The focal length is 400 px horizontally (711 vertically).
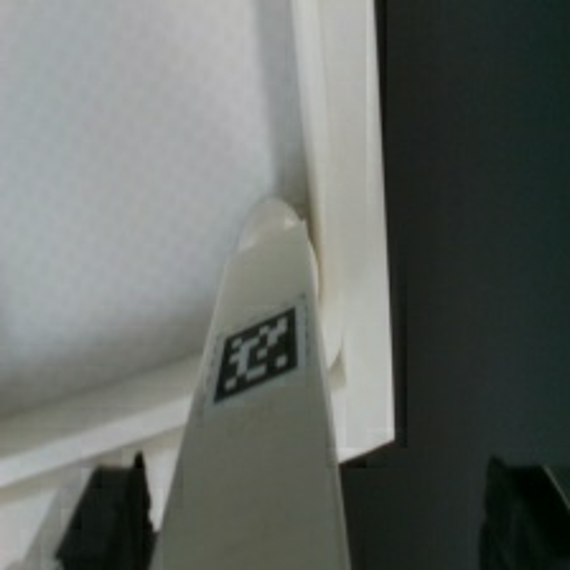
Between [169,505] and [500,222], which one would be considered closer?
[169,505]

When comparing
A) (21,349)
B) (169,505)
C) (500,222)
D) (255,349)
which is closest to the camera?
(169,505)

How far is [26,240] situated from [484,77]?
0.208 meters

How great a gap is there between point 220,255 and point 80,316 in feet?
0.208

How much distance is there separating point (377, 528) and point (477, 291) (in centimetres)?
8.8

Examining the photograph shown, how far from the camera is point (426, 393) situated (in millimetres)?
211

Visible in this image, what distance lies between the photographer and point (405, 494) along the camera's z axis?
0.219 metres

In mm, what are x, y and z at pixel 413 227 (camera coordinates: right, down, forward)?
(60, -14, 195)

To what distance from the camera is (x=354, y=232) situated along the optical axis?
16.1cm

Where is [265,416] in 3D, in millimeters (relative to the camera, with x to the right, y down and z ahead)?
(-5, 15, 79)

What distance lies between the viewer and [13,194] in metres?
0.168

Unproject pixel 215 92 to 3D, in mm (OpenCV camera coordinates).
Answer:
(-31, -45, 171)

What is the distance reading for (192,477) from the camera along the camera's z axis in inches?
2.86

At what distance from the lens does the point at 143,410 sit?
164mm

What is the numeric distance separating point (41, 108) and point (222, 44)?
75 mm

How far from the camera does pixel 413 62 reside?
0.183 meters

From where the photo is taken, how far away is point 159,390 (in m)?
0.173

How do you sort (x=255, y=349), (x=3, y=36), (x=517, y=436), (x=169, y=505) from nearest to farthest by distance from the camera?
(x=169, y=505) < (x=255, y=349) < (x=3, y=36) < (x=517, y=436)

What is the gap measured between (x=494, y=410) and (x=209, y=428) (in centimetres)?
18.9

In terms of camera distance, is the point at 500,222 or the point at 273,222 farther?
the point at 500,222

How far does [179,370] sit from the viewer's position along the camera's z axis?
0.181m

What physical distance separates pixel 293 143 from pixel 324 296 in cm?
4.2
